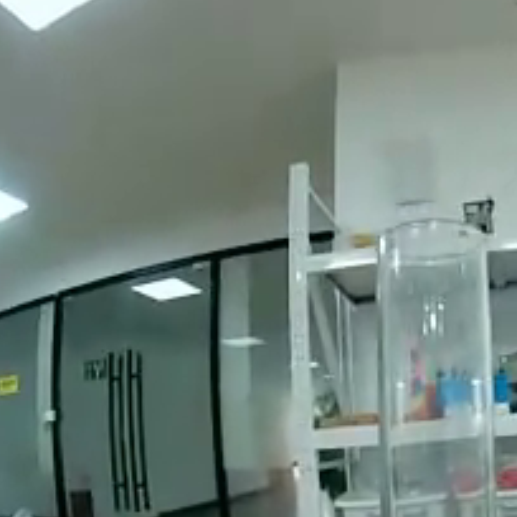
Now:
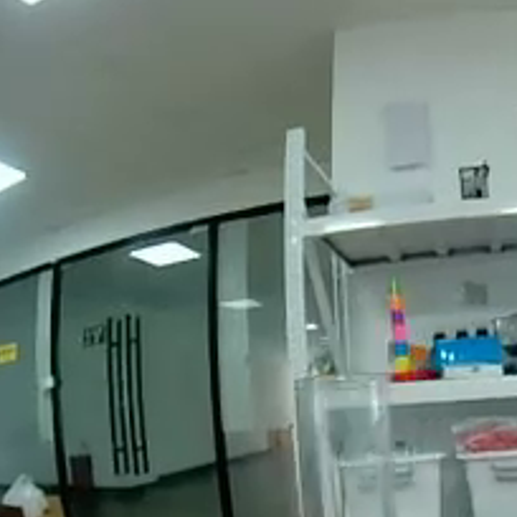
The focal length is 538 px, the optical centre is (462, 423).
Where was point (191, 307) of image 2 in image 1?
[193, 343]
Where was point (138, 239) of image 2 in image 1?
[140, 273]
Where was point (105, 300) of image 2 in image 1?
[106, 334]
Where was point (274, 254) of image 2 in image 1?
[278, 291]
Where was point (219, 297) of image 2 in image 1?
[221, 334]
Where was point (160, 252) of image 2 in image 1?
[162, 287]
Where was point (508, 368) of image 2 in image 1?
[514, 406]
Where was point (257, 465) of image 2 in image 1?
[258, 503]
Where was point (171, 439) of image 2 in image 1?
[171, 476]
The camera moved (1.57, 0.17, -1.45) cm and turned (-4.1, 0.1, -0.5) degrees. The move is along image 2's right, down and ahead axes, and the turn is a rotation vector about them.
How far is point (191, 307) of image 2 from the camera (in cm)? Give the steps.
In image 1: (193, 343)
Lens distortion: too large to triangulate
Depth ≈ 321.2 cm
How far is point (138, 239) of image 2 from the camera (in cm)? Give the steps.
In image 1: (140, 273)
Lens distortion: too large to triangulate
Depth ≈ 318.2 cm
